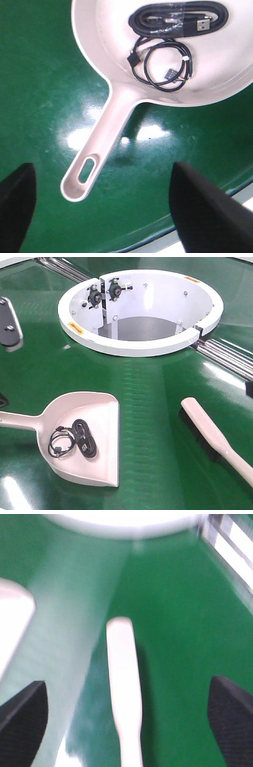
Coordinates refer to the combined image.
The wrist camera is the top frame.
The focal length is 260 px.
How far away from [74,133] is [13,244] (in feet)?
0.886

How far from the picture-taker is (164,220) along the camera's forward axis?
1.121 feet

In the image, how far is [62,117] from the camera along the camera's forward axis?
1.176 ft

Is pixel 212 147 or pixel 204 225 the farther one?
pixel 212 147

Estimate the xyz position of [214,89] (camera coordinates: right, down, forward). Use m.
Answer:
(0.094, -0.040, 0.290)

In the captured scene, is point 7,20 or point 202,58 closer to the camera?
point 202,58

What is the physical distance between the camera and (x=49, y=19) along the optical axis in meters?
0.345

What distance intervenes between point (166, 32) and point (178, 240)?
23.3 centimetres

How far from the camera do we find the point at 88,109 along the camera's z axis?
1.136 ft

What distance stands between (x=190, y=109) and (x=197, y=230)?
23.2cm

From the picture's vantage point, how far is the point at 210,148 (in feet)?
1.033

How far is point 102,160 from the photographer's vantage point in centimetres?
26.4

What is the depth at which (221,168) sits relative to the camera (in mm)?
315

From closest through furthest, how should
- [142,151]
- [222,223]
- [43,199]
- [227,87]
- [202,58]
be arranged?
[222,223]
[227,87]
[202,58]
[142,151]
[43,199]

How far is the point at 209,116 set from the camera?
0.310m

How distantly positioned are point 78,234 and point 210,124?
0.237 meters

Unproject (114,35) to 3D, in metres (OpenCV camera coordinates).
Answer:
(-0.016, -0.115, 0.324)

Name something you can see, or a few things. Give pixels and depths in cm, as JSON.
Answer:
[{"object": "handle", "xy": [101, 141], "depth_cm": 27.2}]
